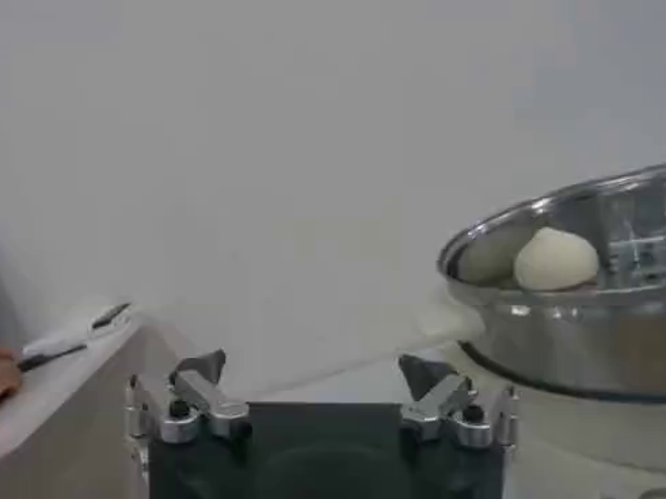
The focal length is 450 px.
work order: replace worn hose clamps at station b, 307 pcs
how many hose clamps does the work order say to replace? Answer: it says to replace 307 pcs.
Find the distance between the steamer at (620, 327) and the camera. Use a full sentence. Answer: In camera coordinates, the steamer at (620, 327) has a depth of 10.5 in.
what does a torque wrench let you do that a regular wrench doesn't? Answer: it lets you tighten a bolt or nut to a specific torque so it's not too loose or too tight.
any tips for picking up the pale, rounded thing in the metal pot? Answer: grip it gently from the sides, since it could be soft and squash easily, and keep clear of the pot's rim.
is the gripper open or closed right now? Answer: it's open, with its two fingers spread well apart.
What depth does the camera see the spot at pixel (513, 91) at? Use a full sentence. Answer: In this image, the depth of the spot at pixel (513, 91) is roughly 25.6 in.
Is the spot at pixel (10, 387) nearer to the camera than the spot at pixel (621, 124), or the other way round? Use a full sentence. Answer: Between the spot at pixel (621, 124) and the spot at pixel (10, 387), the lens is nearest to the spot at pixel (10, 387).
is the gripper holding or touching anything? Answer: no, there's nothing between its fingers and it isn't touching anything.
